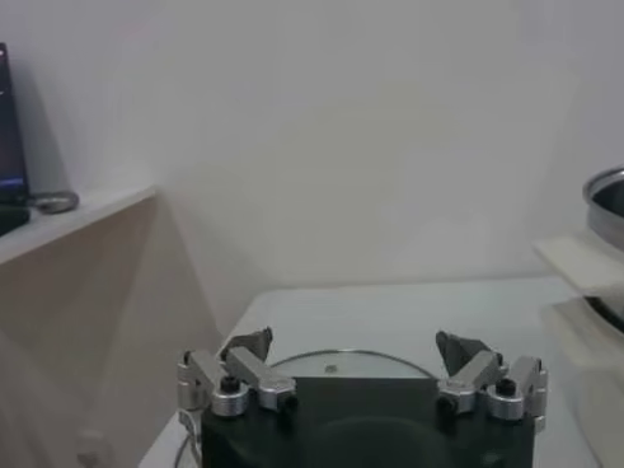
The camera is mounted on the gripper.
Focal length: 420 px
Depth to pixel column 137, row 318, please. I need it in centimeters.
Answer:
about 84.7 centimeters
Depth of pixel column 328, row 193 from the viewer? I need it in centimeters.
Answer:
about 68.5 centimeters
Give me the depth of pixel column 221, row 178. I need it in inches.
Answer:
about 28.3 inches
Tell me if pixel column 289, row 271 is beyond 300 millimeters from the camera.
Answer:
yep
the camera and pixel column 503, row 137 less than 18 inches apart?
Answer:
nope
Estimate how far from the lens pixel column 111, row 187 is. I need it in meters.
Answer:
about 0.765 meters
